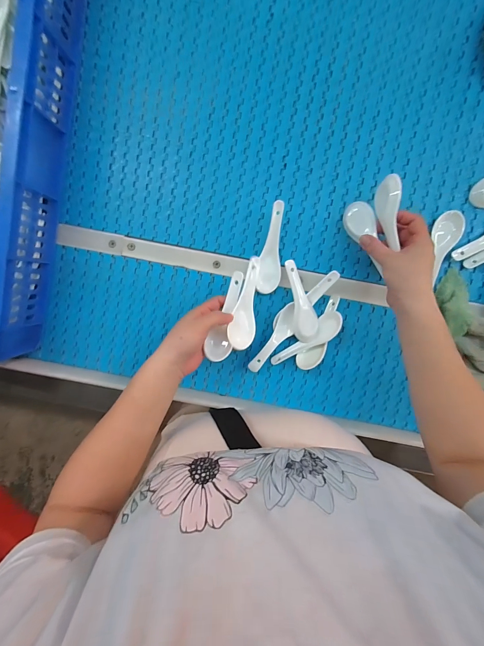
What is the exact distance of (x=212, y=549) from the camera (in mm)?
192

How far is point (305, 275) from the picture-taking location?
1.476 feet

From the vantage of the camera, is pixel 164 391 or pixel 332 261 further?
pixel 332 261

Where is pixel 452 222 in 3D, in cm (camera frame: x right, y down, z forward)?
(30.3, -14.4, 42.0)

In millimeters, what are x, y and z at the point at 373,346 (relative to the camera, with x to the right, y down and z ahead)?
(207, 37, 459)

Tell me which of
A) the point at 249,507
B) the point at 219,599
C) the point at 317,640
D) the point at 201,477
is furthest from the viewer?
the point at 201,477

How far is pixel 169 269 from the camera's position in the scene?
17.98 inches

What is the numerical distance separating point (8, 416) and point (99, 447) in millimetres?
1464

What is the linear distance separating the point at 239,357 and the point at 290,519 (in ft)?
0.910

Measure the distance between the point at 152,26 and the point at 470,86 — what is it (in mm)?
454

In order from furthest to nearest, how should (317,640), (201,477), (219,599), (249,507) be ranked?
(201,477) > (249,507) > (219,599) > (317,640)

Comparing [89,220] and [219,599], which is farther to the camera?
[89,220]

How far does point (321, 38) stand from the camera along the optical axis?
1.335ft

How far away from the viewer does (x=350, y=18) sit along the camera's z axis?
403mm

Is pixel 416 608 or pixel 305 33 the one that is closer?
pixel 416 608

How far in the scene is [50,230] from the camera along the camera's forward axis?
44.5cm

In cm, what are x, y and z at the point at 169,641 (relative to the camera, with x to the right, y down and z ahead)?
(-3.8, 16.8, 15.4)

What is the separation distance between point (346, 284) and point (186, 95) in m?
0.367

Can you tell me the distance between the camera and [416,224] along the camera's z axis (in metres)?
0.369

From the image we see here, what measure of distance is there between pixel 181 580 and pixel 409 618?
0.127 metres

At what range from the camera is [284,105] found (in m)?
0.419

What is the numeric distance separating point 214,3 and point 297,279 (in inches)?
15.70

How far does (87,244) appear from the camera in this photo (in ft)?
1.486
